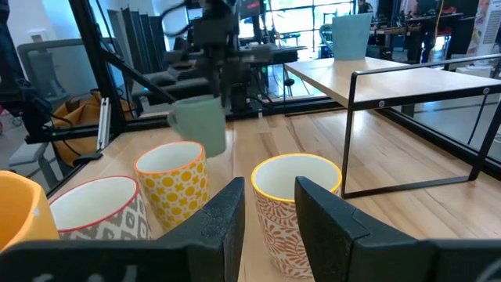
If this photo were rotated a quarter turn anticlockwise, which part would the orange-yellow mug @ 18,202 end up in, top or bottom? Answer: bottom
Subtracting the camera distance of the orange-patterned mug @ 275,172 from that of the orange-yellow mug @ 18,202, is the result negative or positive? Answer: negative
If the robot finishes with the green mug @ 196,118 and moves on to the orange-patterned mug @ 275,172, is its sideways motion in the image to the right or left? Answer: right
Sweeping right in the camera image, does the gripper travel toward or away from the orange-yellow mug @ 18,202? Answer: away from
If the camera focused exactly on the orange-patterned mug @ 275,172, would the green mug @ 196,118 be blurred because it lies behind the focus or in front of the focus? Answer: behind the focus
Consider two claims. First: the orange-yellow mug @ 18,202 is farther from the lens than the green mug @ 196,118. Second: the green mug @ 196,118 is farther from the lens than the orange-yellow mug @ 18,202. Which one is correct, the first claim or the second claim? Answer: the second claim
